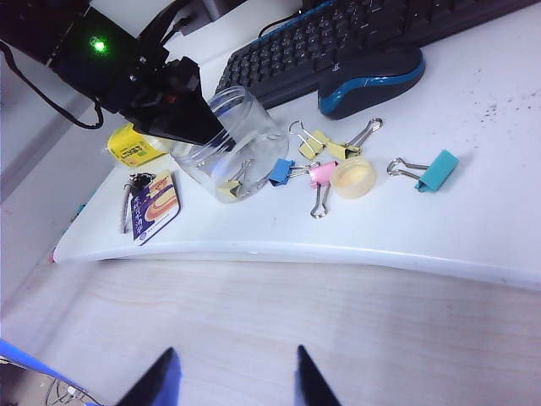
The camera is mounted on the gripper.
Estimate the camera's range to the spot at (102, 234). approx. 536 millimeters
How much distance lies between the teal clip at (435, 171) and the blue clip at (282, 171), point to point? approx. 145 millimeters
what depth is the spot at (513, 228) at approx. 197 millimeters
